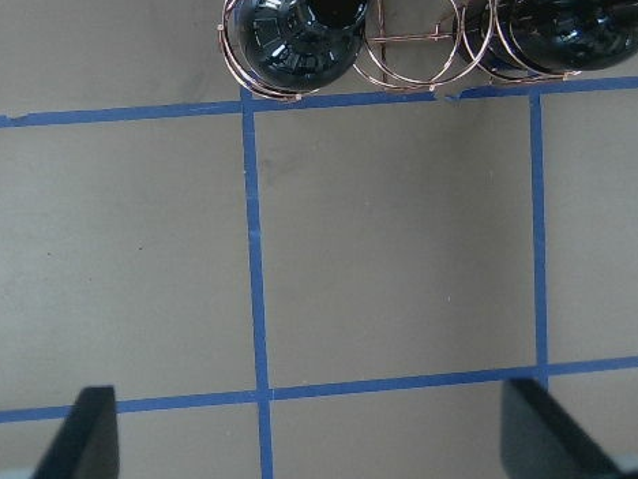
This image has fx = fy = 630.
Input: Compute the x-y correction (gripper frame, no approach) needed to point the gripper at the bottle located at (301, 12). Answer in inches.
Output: 0.2 in right and 4.3 in up.
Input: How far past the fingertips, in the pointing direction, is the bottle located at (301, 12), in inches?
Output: 4.3 in forward.
